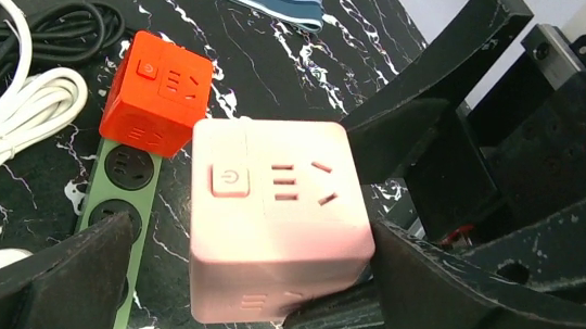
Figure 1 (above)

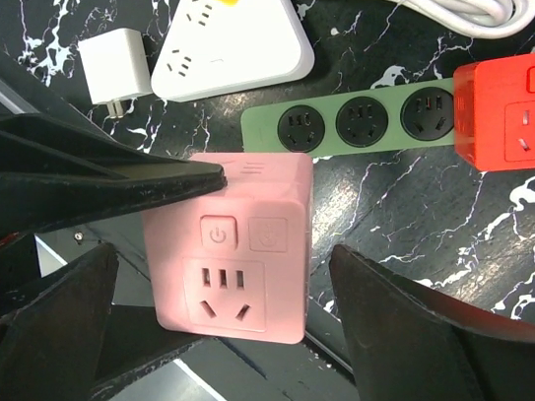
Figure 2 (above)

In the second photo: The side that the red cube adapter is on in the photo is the right.
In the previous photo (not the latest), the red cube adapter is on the left.
